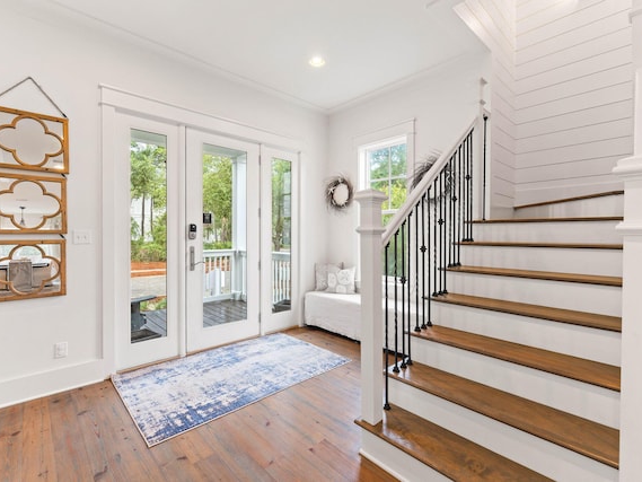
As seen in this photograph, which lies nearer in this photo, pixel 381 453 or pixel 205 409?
pixel 381 453

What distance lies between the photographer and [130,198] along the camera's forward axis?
3.05m

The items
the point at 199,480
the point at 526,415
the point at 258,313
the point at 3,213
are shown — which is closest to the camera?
the point at 526,415

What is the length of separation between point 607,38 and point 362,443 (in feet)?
12.6

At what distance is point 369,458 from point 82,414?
6.70 ft

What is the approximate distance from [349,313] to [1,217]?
320 cm

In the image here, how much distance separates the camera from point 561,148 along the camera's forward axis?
9.75 feet

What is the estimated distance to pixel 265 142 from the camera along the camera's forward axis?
3999 mm

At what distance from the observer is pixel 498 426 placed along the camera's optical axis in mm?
1432

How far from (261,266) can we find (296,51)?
2424mm

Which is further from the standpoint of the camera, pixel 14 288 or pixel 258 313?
pixel 258 313

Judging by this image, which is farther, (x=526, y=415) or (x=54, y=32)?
(x=54, y=32)

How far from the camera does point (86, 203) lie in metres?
2.81

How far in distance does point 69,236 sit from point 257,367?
1.99m

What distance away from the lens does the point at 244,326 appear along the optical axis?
151 inches

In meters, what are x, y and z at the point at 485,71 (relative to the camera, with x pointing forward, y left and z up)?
(3.04, -1.61, 1.65)

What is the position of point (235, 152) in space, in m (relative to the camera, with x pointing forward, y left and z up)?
(3.80, 1.01, 1.04)

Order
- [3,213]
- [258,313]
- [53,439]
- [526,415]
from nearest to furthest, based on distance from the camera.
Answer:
[526,415], [53,439], [3,213], [258,313]

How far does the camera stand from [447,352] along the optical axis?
185 cm

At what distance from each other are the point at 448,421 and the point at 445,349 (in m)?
0.38

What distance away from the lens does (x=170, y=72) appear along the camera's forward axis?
3276 mm

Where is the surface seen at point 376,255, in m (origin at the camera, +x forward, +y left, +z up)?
(1.79, -0.32, -0.08)

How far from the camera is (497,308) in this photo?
5.96 ft
